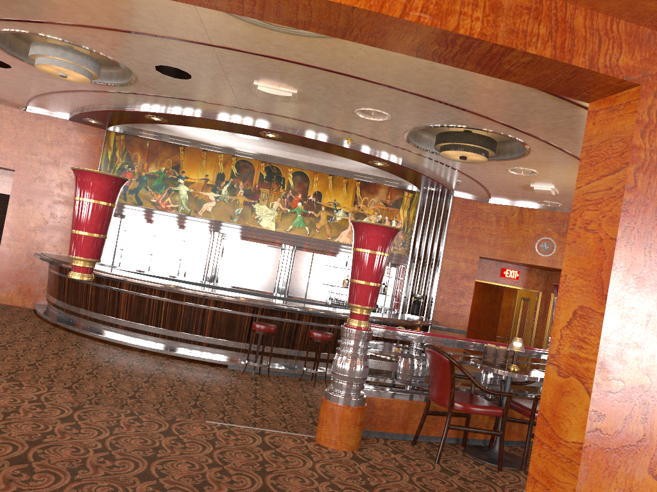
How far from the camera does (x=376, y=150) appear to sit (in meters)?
8.82

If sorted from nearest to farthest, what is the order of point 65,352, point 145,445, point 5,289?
point 145,445
point 65,352
point 5,289

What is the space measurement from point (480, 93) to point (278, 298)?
645cm

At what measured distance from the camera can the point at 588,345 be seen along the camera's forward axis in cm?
199

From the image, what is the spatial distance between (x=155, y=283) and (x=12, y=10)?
3850 mm

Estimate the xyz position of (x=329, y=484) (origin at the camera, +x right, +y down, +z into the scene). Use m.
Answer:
(0.01, 1.35, 3.32)

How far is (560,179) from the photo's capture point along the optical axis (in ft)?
28.1

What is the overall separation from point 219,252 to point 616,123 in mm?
9676

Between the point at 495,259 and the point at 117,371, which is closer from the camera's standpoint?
the point at 117,371

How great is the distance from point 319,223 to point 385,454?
760 centimetres

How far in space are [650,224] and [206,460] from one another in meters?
2.65

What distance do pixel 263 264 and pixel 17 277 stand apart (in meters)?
4.52

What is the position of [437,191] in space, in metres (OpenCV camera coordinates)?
(2.14, -1.22, 11.21)

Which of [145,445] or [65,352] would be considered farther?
[65,352]

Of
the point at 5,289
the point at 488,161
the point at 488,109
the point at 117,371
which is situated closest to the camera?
the point at 488,109

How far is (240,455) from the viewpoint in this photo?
3.55 meters

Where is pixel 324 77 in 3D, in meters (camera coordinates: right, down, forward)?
(-0.04, -1.84, 5.90)

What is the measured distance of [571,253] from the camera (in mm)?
2164

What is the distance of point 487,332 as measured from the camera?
14.7m

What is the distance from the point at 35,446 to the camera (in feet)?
10.2

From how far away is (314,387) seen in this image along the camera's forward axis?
26.0 ft

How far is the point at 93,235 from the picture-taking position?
12.8 feet

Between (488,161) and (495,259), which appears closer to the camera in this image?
(488,161)
